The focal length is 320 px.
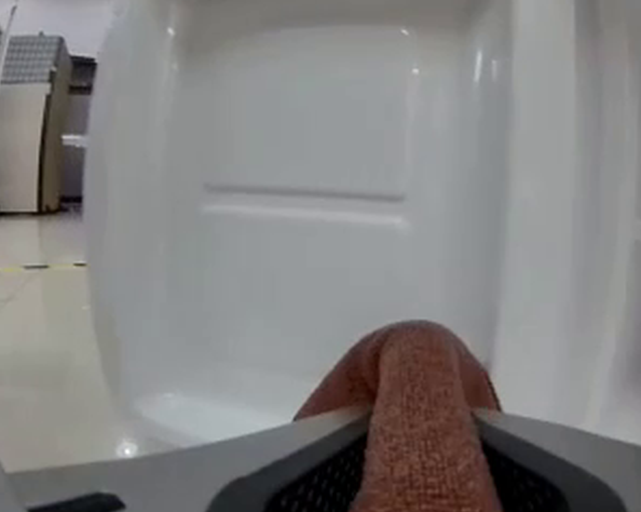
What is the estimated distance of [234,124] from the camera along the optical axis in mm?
212

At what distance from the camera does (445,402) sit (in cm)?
7.4

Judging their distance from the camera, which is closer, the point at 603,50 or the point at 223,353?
the point at 603,50

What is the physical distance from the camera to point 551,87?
0.112m

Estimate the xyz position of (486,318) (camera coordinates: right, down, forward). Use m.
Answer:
(0.088, 0.036, 0.160)

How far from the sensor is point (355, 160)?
0.187 meters

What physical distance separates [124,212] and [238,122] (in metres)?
0.101

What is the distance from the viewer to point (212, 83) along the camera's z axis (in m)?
0.214

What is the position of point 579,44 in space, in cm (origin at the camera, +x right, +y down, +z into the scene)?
(11.9, -10.5, 10.5)

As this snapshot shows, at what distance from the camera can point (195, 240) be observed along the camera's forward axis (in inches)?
9.18

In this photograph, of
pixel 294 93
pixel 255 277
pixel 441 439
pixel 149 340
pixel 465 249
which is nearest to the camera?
pixel 441 439

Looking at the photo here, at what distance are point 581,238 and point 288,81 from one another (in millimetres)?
196

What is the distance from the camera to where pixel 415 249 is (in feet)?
0.593

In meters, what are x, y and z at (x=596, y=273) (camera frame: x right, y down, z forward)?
(0.149, 0.012, 0.137)

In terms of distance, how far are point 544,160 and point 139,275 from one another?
26.6 cm

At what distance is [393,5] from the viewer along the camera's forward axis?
0.166 metres

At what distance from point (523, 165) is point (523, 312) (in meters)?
0.070

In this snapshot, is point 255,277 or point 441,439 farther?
point 255,277

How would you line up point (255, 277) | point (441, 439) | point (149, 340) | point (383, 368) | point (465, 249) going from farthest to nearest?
point (149, 340) > point (255, 277) > point (465, 249) > point (383, 368) > point (441, 439)

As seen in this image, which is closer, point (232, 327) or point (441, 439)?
point (441, 439)

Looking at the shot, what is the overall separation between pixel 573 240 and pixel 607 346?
0.289 ft

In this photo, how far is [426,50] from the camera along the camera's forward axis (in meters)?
0.163

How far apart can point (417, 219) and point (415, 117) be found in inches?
2.33
